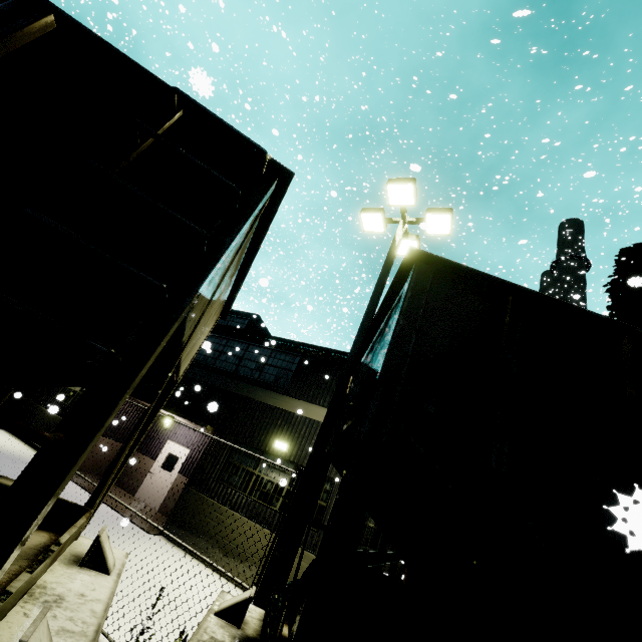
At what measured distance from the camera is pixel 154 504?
43.3ft

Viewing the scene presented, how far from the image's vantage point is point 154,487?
13617mm

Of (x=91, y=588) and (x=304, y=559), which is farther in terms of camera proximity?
(x=304, y=559)

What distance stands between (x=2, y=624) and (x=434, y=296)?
10.4ft

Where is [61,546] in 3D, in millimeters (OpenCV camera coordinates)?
(-1982, 1721, 2453)

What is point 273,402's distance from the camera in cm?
1196

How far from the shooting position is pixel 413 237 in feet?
30.0

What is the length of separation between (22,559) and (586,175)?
8.82 m

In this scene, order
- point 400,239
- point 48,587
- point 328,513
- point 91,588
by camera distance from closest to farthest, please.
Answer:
point 48,587, point 91,588, point 400,239, point 328,513

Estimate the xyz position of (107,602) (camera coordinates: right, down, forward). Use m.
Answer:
(-1.60, 2.12, 2.42)

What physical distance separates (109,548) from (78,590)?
24.5 inches

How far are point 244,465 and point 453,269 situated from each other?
35.9 feet

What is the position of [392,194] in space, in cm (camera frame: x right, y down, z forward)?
(182, -322, 813)

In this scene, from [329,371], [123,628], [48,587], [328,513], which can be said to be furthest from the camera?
[329,371]

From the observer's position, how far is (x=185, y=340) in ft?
8.07

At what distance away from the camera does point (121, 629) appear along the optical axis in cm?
509

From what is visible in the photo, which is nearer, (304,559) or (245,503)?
(304,559)

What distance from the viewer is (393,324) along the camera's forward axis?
6.88ft

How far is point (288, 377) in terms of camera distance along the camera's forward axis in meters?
12.6

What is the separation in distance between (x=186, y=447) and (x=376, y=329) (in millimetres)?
13963

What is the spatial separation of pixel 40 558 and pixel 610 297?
2179cm

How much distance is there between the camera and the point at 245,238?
232 cm

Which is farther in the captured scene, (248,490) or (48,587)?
(248,490)
